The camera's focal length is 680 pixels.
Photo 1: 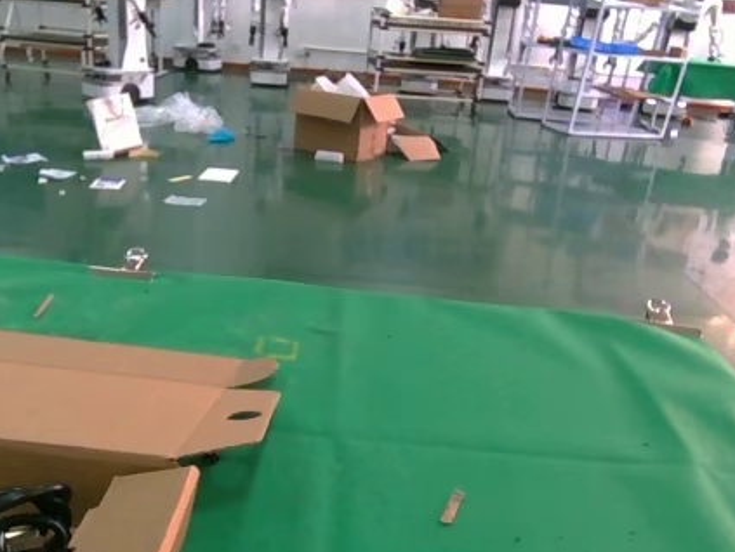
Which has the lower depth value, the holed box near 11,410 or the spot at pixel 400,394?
The holed box near 11,410.

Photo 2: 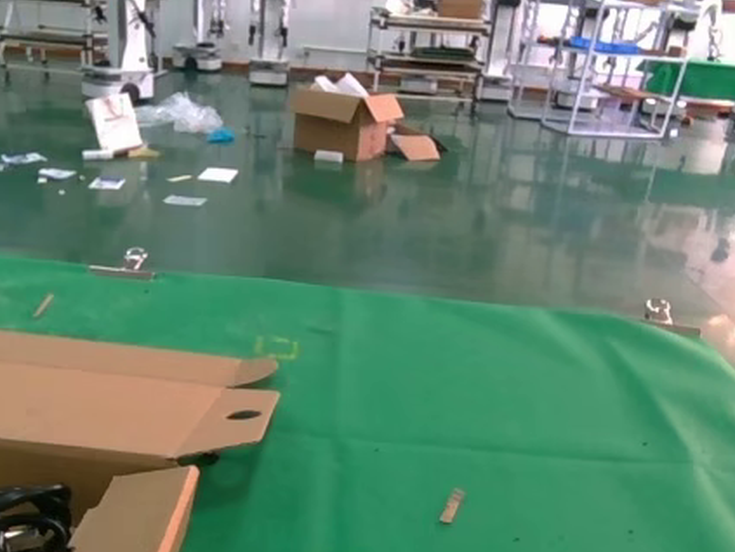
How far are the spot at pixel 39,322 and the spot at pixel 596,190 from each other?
12.2 ft.

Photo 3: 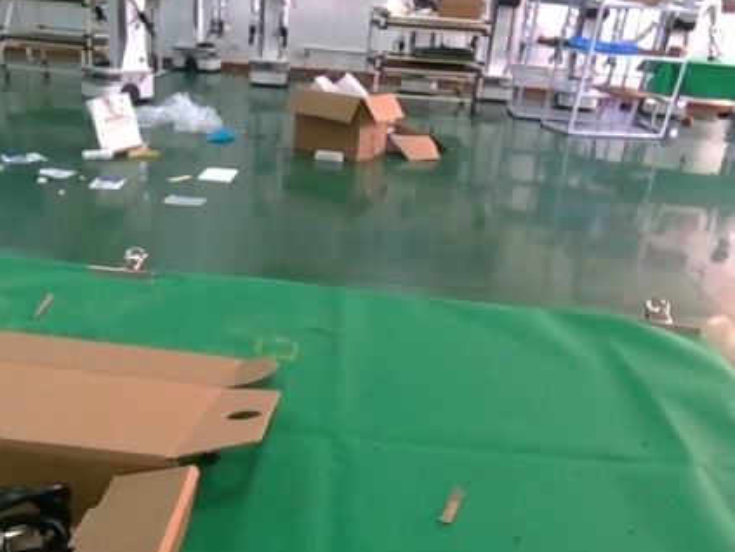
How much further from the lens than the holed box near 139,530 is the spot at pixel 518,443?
0.7 ft.

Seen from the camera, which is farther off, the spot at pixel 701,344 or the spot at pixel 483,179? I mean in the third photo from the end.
The spot at pixel 483,179.

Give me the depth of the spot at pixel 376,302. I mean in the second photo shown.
2.4 ft.

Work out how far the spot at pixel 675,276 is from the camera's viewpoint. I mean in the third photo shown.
9.7 ft.

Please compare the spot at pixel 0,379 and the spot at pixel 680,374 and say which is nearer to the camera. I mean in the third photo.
The spot at pixel 0,379.

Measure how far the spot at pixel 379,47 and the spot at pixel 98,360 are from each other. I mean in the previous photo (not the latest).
18.1 ft.

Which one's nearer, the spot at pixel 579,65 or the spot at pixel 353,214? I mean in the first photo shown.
The spot at pixel 353,214.

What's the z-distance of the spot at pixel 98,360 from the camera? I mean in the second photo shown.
1.8 ft.

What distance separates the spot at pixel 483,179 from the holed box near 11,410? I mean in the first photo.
12.1 ft.

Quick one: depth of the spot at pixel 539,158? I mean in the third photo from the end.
14.5 ft.

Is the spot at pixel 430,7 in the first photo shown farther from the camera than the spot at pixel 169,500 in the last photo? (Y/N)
Y.

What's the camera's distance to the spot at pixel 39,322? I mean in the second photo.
2.0 ft.

